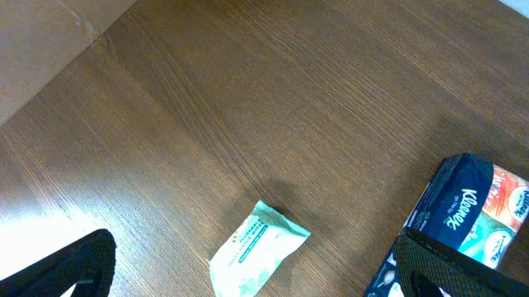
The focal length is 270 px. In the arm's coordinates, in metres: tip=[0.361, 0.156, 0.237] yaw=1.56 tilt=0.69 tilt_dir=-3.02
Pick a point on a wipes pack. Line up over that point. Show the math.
Wipes pack: pixel (265, 239)
Where the gripper would land: (284, 221)
Error right in the picture ≈ -0.020 m
Error up in the picture ≈ -0.018 m
Picture right, in the arm's axes = (cos(yaw), sin(yaw)) = (cos(1.56), sin(1.56)) = (0.011, 1.000)
Picture up, in the arm's axes = (-sin(yaw), cos(yaw)) = (-1.000, 0.011)
Move = error right * picture right + error up * picture up = -0.020 * (0.011, 1.000) + (-0.018) * (-1.000, 0.011) = (0.018, -0.020) m
Target = tip + move = (0.361, 0.156) + (0.018, -0.020) = (0.379, 0.136) m
Distance to move = sqrt(0.018^2 + (-0.020)^2) = 0.027 m
Lined up already (within 0.02 m)? 0.027 >= 0.02, so no
